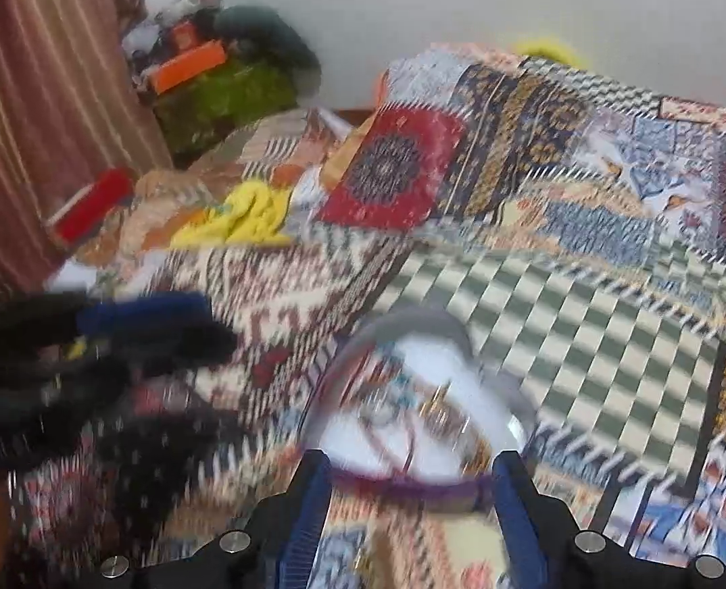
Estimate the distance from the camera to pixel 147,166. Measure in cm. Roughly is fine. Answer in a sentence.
The estimated depth of pixel 147,166 from the camera is 164 centimetres.
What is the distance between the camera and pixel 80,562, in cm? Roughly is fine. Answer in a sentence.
From the look of it, pixel 80,562 is 17 centimetres from the camera.
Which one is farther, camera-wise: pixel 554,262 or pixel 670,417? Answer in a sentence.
Ranking pixel 554,262 and pixel 670,417 by depth, the farther comes out as pixel 554,262.
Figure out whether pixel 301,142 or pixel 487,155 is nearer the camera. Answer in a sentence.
Looking at pixel 487,155 and pixel 301,142, what sits nearer the lens is pixel 487,155.
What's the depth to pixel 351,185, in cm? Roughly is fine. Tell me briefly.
The depth of pixel 351,185 is 57 centimetres.
